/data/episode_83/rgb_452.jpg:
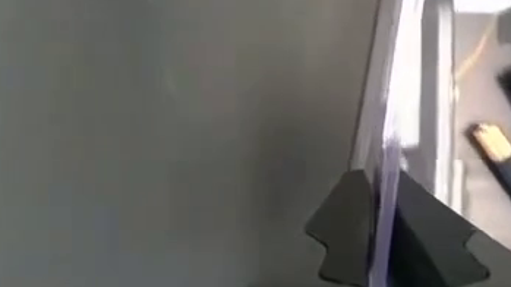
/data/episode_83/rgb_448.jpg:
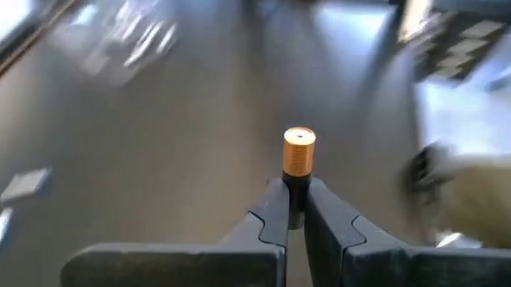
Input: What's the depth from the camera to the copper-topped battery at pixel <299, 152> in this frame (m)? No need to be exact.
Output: about 0.09 m
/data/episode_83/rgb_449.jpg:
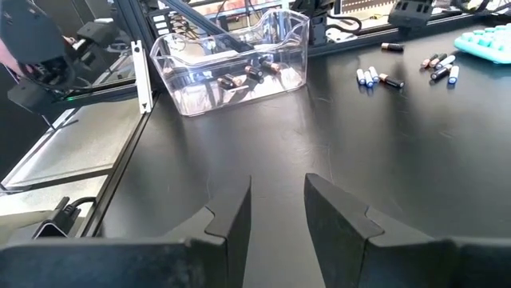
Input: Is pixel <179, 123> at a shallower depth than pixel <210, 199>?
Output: no
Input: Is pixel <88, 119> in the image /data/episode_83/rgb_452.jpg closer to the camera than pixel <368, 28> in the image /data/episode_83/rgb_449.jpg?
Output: yes
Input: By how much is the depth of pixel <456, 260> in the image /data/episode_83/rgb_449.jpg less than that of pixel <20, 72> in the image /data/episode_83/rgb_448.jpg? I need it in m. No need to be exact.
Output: 0.47 m
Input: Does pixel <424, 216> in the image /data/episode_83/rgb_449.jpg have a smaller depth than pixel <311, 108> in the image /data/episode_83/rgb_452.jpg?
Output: no
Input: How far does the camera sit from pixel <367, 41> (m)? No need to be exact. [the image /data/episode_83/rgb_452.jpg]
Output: about 0.18 m
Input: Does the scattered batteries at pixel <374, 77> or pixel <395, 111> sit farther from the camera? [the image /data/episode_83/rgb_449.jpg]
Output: the scattered batteries at pixel <374, 77>
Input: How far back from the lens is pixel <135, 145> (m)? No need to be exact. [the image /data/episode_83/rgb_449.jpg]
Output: about 0.40 m
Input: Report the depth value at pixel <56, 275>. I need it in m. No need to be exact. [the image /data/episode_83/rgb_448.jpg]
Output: about 0.33 m
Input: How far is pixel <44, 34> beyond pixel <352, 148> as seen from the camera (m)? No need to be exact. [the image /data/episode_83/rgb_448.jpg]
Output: about 0.14 m
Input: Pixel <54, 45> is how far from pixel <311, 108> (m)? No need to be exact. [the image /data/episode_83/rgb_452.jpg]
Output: about 0.10 m
